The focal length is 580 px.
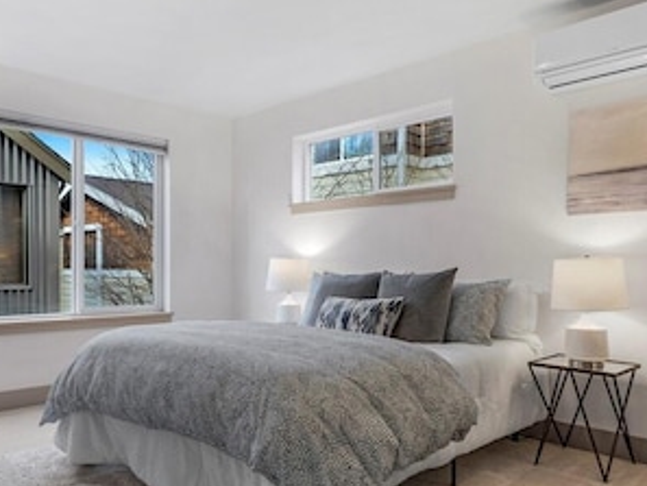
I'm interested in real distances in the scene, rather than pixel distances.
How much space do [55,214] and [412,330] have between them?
2.93 metres

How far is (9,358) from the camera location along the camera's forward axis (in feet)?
13.1

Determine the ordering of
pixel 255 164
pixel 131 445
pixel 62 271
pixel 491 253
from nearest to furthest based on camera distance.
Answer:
pixel 131 445 < pixel 491 253 < pixel 62 271 < pixel 255 164

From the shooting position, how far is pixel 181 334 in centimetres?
252

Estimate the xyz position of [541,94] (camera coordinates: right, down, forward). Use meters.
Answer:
(1.24, -0.83, 3.51)

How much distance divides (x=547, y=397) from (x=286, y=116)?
307 cm

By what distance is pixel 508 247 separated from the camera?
11.8ft

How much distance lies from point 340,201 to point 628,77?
2048 mm

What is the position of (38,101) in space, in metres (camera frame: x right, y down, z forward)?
(-2.07, -1.00, 4.24)

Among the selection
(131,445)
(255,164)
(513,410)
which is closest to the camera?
(131,445)

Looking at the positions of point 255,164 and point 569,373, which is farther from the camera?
point 255,164

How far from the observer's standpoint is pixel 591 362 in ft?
9.64

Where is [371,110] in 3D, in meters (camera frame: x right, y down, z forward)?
(0.34, -0.95, 4.43)

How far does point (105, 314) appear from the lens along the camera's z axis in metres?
4.52

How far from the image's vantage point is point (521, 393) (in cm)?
311

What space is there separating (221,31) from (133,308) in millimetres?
2392

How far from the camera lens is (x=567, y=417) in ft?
10.8

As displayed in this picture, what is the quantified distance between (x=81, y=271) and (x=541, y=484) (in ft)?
11.8

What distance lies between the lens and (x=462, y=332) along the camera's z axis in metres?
3.19

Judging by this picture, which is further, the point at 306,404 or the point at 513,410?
the point at 513,410

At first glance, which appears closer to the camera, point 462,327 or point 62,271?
point 462,327

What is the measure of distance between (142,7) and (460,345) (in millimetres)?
2507

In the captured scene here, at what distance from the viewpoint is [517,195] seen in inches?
142
